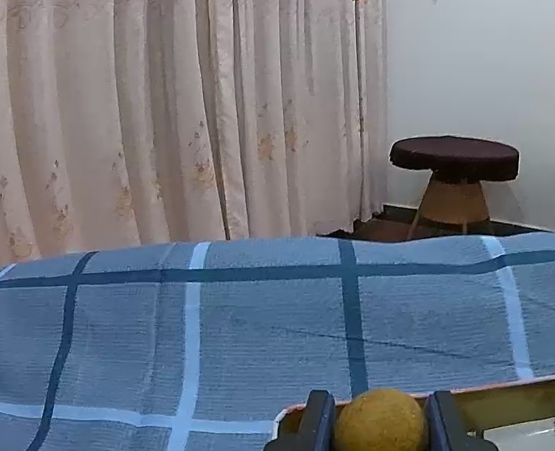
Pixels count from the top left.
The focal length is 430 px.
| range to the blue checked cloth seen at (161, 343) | 273 mm |
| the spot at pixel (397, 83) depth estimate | 2398 mm |
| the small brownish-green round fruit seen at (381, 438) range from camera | 93 mm |
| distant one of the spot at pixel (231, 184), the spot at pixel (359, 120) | the spot at pixel (359, 120) |
